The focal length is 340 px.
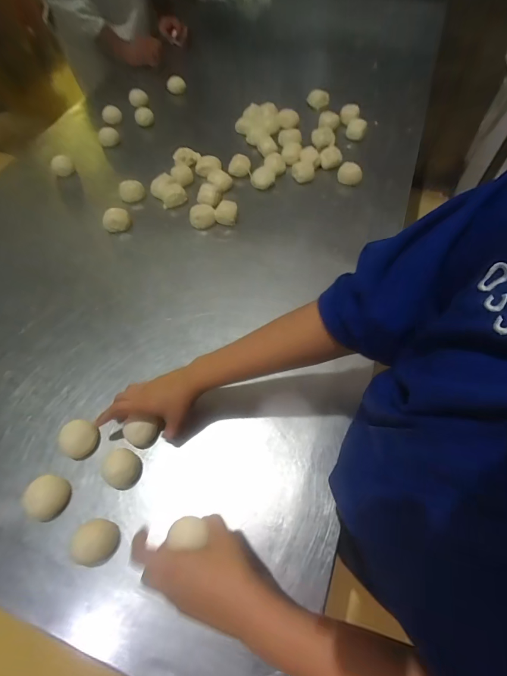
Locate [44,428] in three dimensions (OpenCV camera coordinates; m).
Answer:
(-0.349, 0.152, 0.564)

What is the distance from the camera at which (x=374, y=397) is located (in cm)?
32.1

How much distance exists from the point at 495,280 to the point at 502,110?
202.3 cm

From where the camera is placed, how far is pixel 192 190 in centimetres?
87.5

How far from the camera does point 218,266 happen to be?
0.71 metres

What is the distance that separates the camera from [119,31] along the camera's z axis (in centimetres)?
129.5

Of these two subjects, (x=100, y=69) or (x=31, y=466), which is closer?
(x=31, y=466)

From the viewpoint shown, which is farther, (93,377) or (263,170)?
(263,170)

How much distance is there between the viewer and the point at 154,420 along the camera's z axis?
1.707 feet

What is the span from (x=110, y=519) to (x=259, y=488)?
0.22m

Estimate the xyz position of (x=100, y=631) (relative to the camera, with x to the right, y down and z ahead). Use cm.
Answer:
(-19.2, 36.8, 42.3)

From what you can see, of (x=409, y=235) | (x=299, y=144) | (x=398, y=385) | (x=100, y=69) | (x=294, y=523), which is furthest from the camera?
(x=100, y=69)

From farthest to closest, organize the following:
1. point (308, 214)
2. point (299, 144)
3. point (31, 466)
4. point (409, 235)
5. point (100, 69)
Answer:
point (100, 69)
point (299, 144)
point (308, 214)
point (31, 466)
point (409, 235)

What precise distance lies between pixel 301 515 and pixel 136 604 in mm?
245

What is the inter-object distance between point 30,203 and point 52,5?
946 millimetres

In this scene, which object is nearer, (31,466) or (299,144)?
(31,466)

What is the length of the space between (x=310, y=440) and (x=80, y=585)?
1.220ft

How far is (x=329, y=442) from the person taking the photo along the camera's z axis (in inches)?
20.84

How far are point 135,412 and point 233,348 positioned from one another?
0.18 m

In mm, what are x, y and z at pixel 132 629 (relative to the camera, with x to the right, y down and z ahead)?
(-153, 368, 425)

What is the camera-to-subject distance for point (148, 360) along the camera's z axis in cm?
62.4

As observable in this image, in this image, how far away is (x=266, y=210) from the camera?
0.81 m

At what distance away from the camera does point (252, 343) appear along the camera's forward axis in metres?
0.43
